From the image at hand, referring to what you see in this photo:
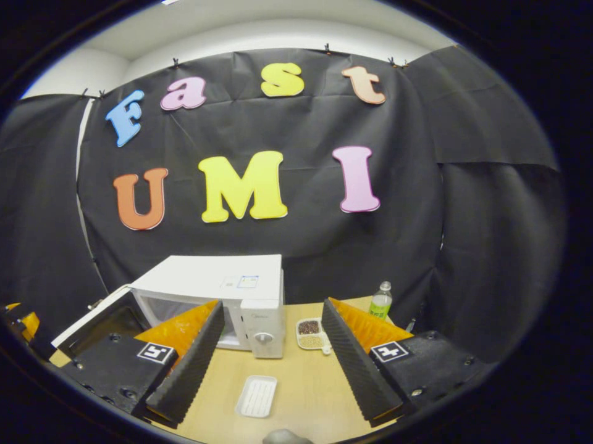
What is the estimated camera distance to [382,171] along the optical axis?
764mm

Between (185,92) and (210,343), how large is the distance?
1054mm

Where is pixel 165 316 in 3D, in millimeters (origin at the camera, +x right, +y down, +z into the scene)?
(-413, 354, 467)

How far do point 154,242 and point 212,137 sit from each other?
61.5 cm

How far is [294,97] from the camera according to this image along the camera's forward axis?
2.327 feet

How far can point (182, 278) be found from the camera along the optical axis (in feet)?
1.519

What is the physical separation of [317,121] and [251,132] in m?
0.288

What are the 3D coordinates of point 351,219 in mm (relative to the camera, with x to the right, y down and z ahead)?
(226, -13, 795)

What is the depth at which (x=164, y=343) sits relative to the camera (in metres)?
0.062

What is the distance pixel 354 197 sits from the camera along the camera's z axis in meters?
0.780

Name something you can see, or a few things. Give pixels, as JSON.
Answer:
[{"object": "white tray", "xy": [257, 396]}]

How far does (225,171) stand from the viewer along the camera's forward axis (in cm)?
75.6

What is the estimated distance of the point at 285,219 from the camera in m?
0.803

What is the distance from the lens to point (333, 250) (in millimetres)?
815

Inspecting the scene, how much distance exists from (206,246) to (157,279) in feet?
1.156

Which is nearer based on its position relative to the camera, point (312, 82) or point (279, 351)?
point (279, 351)

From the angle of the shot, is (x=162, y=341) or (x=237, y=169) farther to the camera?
(x=237, y=169)

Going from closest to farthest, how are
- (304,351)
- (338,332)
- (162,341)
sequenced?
(162,341) < (338,332) < (304,351)
